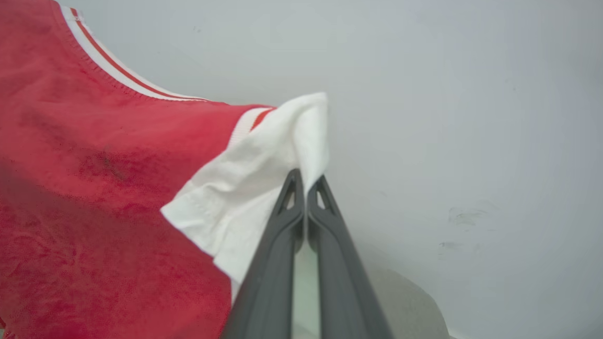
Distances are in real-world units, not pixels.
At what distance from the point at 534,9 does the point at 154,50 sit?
2.552 ft

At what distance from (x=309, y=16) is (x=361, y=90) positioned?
17.4 centimetres

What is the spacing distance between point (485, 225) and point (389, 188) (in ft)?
0.750

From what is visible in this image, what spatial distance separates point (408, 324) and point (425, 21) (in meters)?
0.519

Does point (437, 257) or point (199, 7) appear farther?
point (437, 257)

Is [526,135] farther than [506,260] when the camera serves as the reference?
No

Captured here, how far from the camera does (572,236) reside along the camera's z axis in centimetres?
52.0

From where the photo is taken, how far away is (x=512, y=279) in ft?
2.024

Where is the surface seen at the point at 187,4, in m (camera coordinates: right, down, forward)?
(-0.250, -0.361, 0.536)

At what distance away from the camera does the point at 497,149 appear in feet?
1.600

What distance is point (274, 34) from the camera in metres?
0.512

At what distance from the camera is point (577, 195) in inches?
18.89

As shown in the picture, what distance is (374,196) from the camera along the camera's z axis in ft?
2.049

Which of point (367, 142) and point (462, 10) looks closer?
point (462, 10)

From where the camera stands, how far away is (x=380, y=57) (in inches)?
18.67

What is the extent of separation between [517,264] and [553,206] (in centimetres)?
17.6

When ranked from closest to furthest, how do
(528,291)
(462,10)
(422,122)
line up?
(462,10), (422,122), (528,291)

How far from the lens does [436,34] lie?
430mm

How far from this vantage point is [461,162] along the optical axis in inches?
20.49

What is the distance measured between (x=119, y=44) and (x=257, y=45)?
15.74 inches

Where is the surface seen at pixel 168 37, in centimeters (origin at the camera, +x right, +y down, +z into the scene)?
(-31.6, -31.5, 58.8)

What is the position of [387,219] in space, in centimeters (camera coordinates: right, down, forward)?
(21.7, 12.4, 64.4)

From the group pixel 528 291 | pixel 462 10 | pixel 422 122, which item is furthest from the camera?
pixel 528 291
